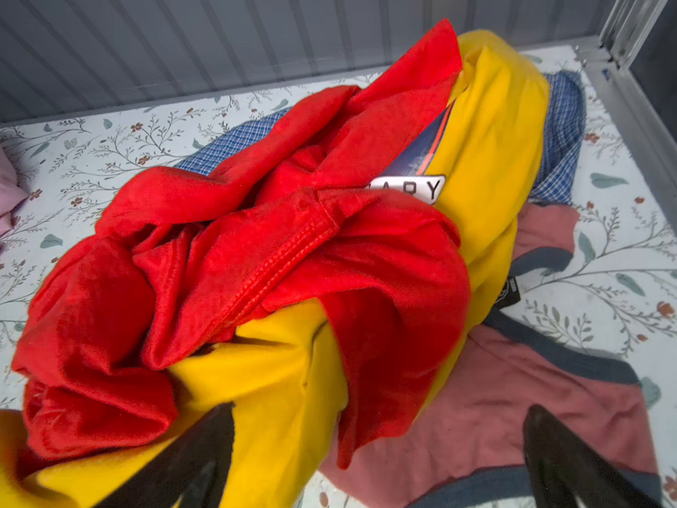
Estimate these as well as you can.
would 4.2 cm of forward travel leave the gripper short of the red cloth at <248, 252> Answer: Yes.
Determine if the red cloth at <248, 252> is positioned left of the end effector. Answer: Yes.
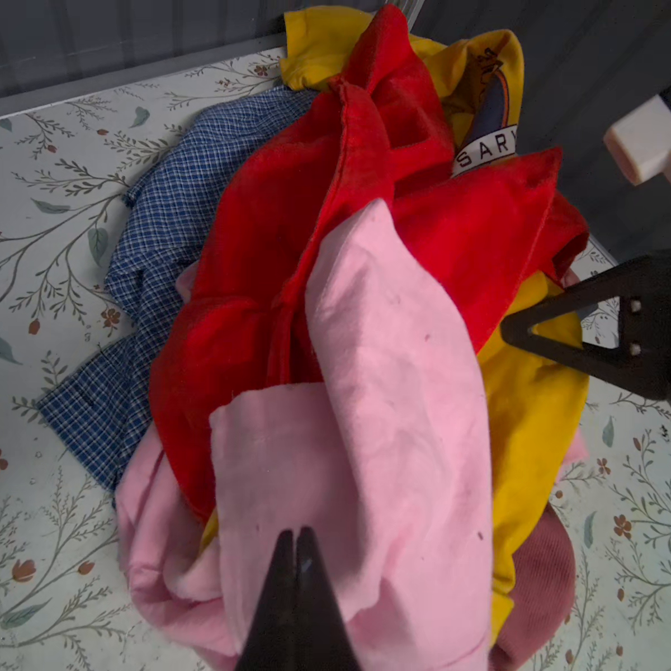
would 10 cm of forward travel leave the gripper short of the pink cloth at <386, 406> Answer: No.
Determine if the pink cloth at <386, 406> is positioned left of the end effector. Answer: No.
